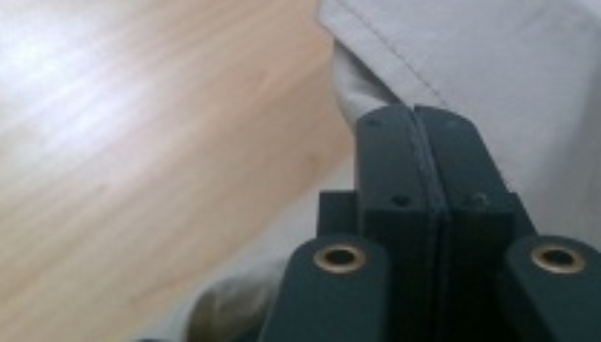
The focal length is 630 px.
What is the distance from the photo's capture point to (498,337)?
0.078m

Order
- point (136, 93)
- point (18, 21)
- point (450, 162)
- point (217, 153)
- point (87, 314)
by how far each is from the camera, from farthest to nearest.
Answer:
point (18, 21), point (136, 93), point (217, 153), point (87, 314), point (450, 162)

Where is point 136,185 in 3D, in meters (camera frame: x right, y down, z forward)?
(-0.072, 0.006, 0.287)

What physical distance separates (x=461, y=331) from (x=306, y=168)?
0.663 ft

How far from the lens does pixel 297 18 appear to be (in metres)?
0.356

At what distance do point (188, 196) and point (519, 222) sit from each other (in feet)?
0.694

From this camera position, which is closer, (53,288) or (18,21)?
(53,288)

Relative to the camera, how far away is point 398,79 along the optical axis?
149 mm

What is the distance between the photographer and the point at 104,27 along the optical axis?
37.0 cm

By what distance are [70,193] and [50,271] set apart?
40 mm

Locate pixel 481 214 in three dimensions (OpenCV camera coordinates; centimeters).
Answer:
(2.3, 0.5, 7.7)

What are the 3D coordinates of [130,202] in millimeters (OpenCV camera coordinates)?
(-73, 13, 280)

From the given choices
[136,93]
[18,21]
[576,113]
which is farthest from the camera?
[18,21]

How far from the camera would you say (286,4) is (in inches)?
14.44

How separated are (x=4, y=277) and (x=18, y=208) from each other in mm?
35

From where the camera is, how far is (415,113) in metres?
0.108

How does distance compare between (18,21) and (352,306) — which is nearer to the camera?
(352,306)

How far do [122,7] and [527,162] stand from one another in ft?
1.003

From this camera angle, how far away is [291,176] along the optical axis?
0.280 meters

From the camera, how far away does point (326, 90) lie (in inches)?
12.40

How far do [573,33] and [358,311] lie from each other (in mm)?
118

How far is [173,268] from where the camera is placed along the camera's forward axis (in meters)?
0.256

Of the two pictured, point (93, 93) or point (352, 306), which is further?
point (93, 93)
